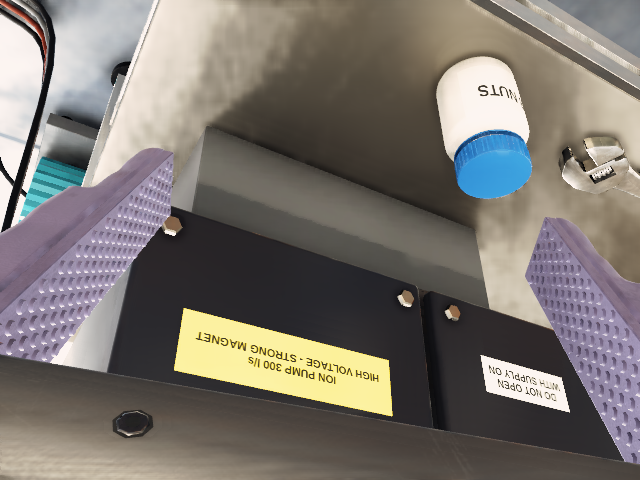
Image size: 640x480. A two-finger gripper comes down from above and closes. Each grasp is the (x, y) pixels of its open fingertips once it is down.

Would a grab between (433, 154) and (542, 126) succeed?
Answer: Yes

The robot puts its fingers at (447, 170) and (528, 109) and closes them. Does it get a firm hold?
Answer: Yes

